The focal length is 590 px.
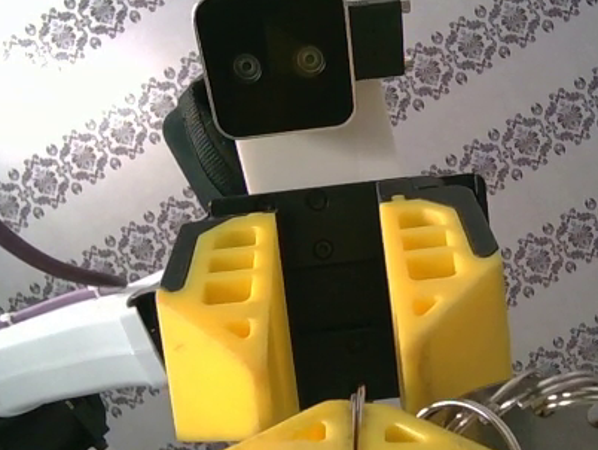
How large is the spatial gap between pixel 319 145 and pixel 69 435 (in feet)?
1.198

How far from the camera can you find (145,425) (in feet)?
2.580

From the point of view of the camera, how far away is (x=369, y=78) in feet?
0.583

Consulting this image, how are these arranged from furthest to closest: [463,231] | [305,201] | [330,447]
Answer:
[305,201], [463,231], [330,447]

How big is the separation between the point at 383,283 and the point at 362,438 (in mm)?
106

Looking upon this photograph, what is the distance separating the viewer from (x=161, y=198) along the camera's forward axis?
0.747 m

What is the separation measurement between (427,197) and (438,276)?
0.037m

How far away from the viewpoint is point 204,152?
266mm

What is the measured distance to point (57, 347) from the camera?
364mm

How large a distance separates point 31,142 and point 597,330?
74.6cm

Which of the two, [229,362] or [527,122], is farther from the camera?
[527,122]

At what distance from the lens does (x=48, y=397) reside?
0.390 m

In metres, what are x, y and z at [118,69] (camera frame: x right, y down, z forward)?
(-0.218, -0.190, 0.732)

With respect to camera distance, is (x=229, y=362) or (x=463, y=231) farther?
(x=463, y=231)

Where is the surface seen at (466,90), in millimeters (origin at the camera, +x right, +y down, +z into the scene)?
(203, -163, 689)

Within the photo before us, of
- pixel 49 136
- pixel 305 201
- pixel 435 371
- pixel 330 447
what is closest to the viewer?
pixel 330 447

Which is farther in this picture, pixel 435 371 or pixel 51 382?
pixel 51 382

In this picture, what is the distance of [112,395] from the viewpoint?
0.786 m

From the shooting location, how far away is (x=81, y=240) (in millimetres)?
767

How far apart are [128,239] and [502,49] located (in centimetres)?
51.6

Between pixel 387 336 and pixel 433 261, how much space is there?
0.186ft

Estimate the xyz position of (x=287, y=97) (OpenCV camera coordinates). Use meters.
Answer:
(-0.003, -0.039, 0.178)

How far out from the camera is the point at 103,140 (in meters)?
0.746
